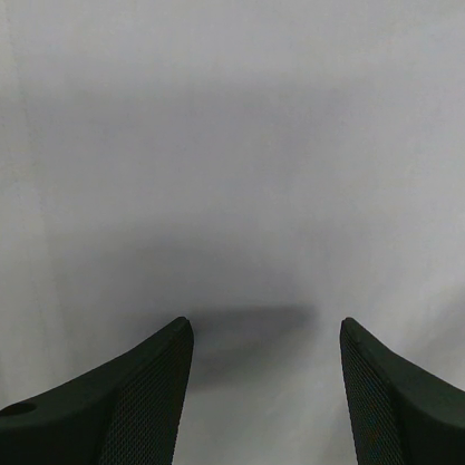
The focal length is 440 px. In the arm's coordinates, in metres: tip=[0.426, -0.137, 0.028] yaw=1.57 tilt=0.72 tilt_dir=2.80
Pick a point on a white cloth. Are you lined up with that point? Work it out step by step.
White cloth: at (268, 172)
Where the gripper would land if lowered straight down: (255, 318)
Offset right in the image ≈ 0.005 m
Offset up in the image ≈ 0.052 m
Image right, in the arm's axes = (cos(yaw), sin(yaw)) = (cos(1.57), sin(1.57)) = (0.001, 1.000)
Image up, in the arm's axes = (-sin(yaw), cos(yaw)) = (-1.000, 0.001)
Move = offset right × image right + offset up × image up = 0.005 × (0.001, 1.000) + 0.052 × (-1.000, 0.001) = (-0.052, 0.005) m
Goal = tip + move = (0.426, -0.137) + (-0.052, 0.005) = (0.374, -0.132) m
Length of the move = √((-0.052)² + 0.005²) = 0.052 m
Lined up (within 0.02 m)? 0.052 ≥ 0.02, so no
